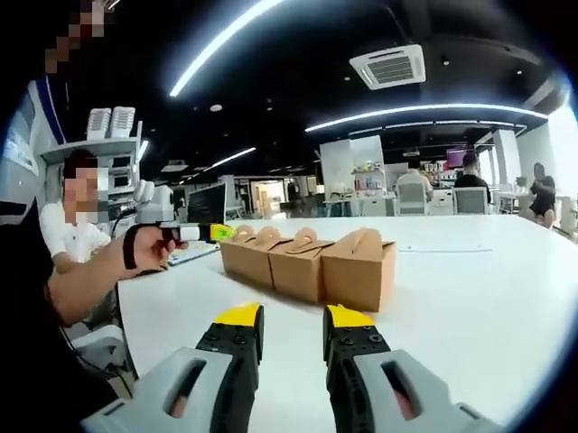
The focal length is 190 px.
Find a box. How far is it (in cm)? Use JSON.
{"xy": [295, 259], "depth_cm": 29.1}
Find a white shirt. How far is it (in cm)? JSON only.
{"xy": [412, 176], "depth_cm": 225.4}
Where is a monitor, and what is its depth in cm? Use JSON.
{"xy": [205, 209], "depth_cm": 78.9}
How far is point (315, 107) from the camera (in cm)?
320.7
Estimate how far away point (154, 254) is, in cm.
26.5
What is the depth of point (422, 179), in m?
2.150
